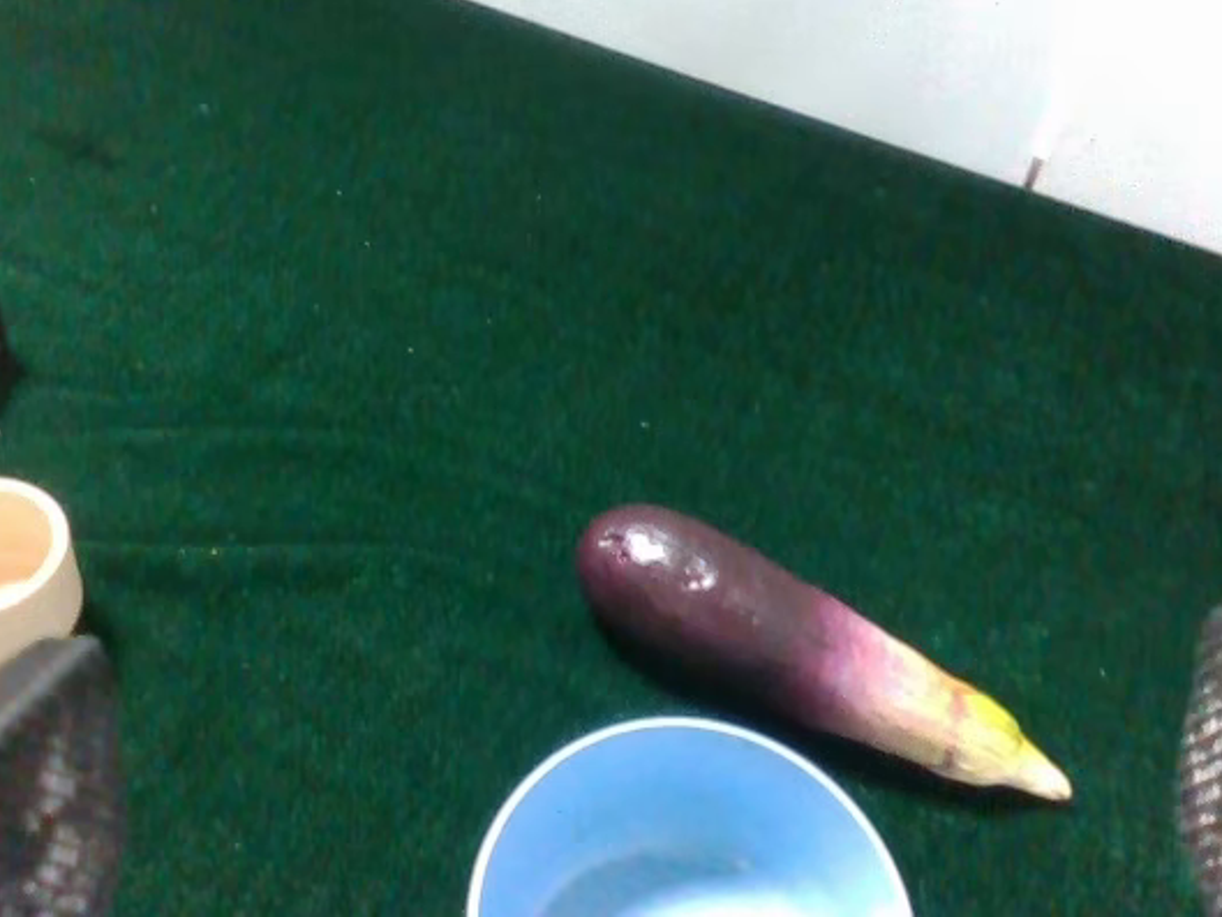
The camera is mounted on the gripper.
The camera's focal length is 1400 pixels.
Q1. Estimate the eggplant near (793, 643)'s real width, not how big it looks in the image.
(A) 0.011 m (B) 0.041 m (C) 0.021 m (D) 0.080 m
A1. B

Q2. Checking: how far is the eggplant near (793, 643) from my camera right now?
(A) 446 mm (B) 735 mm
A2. A

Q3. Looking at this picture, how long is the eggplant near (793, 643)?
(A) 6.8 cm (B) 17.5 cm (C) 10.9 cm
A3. B

